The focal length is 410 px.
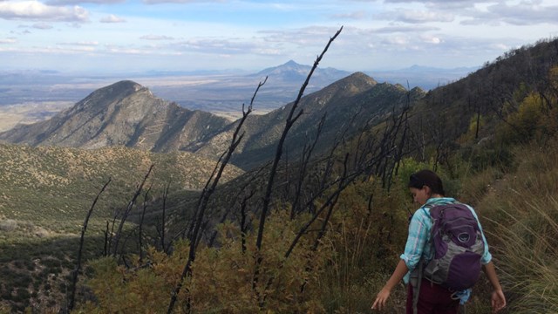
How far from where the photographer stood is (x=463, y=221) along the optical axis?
3262mm

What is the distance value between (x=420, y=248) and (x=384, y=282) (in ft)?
5.58

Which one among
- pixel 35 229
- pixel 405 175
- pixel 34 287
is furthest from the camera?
pixel 35 229

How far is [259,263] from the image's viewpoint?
3.11 m

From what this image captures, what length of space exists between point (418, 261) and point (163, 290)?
6.71ft

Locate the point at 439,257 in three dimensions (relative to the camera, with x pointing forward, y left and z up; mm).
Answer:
(3238, -1279, -801)

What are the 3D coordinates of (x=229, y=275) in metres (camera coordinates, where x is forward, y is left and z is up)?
(2.99, 0.36, -0.87)

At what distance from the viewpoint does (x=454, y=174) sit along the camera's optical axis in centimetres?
1077

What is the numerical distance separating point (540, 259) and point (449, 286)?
149cm

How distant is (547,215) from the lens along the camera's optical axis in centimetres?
473

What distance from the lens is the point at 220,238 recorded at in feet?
11.0

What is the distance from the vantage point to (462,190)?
8.23 metres

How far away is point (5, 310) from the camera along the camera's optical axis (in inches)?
142

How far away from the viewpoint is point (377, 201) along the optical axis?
18.4 feet

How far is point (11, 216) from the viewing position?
74.3 metres

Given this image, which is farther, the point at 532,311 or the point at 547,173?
the point at 547,173

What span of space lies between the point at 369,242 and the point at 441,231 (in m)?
2.34

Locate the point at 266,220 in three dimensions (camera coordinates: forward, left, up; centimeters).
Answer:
(416, 13, -65)

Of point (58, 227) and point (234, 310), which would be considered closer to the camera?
point (234, 310)

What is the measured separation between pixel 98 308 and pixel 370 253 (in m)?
3.50

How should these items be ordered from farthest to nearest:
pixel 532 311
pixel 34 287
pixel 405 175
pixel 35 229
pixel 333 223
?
pixel 35 229 > pixel 34 287 > pixel 405 175 > pixel 333 223 > pixel 532 311

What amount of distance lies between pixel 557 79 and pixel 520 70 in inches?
1142
